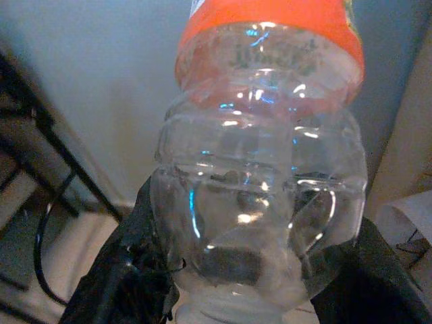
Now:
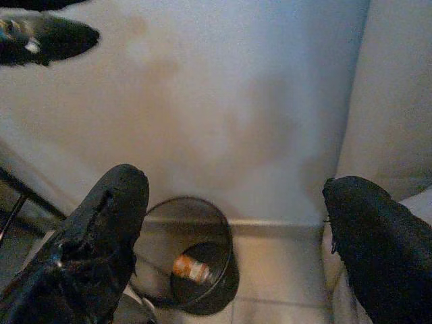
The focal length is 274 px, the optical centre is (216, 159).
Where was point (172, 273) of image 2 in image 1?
hidden
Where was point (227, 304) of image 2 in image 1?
hidden
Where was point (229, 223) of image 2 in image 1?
hidden
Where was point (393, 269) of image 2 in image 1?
on the gripper
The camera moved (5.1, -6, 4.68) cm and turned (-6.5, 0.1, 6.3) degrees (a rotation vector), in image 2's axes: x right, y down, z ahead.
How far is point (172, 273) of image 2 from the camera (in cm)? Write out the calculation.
In image 1: hidden, so can't triangulate
Estimated depth ~ 78.4 cm
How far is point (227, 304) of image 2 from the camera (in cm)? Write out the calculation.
In image 1: hidden, so can't triangulate
Estimated depth ~ 74.6 cm
